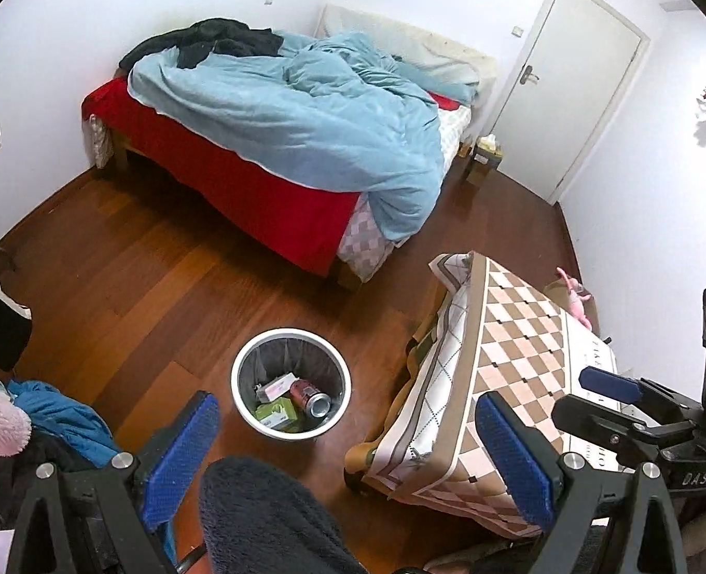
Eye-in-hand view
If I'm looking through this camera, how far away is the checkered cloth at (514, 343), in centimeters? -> Measured from the camera, the checkered cloth at (514, 343) is 63.3 centimeters away.
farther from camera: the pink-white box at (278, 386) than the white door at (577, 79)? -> no
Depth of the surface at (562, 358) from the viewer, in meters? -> The depth of the surface at (562, 358) is 0.651 meters.
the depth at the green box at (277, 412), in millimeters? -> In camera coordinates, the green box at (277, 412) has a depth of 684 millimeters.
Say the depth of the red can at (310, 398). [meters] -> From where the picture was taken, the red can at (310, 398) is about 0.666 meters away.
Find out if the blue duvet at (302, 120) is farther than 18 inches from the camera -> yes
